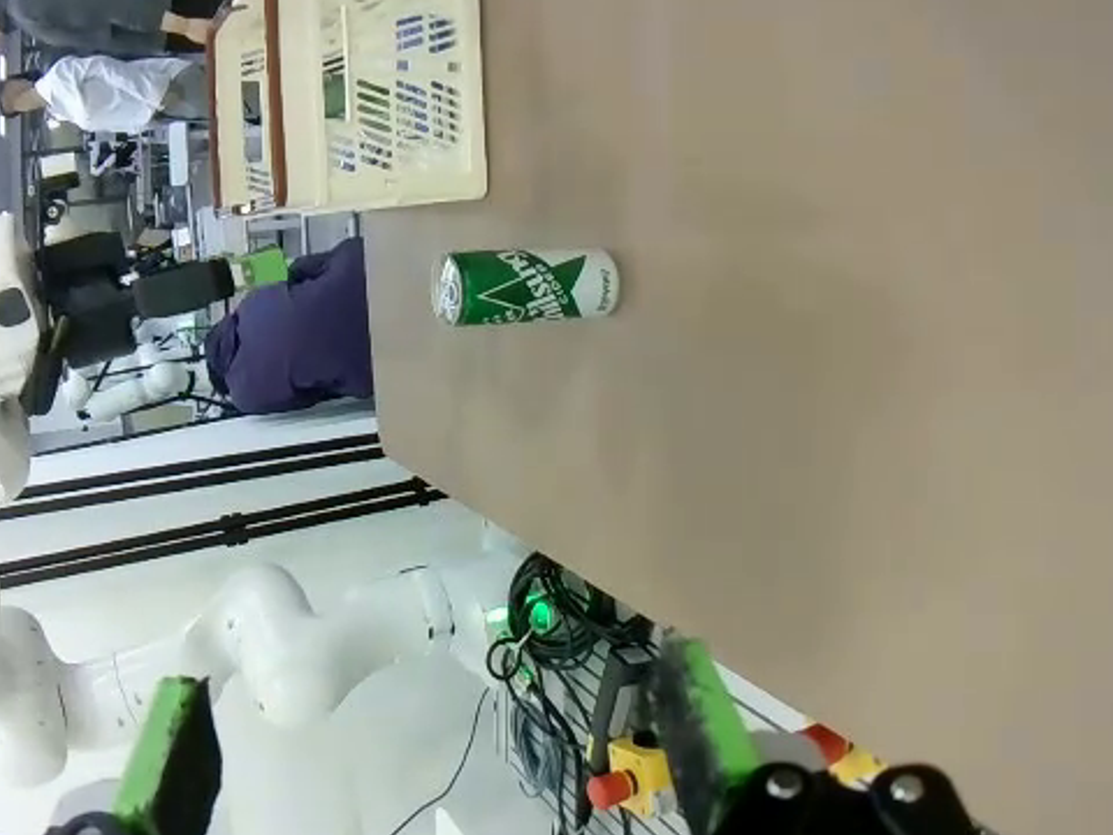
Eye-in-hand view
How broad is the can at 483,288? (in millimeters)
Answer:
About 52 mm across.
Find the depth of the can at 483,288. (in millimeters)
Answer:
Roughly 568 mm from the viewpoint.
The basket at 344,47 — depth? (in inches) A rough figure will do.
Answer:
Estimated at 27 in.
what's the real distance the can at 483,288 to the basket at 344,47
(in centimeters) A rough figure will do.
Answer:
~29 cm
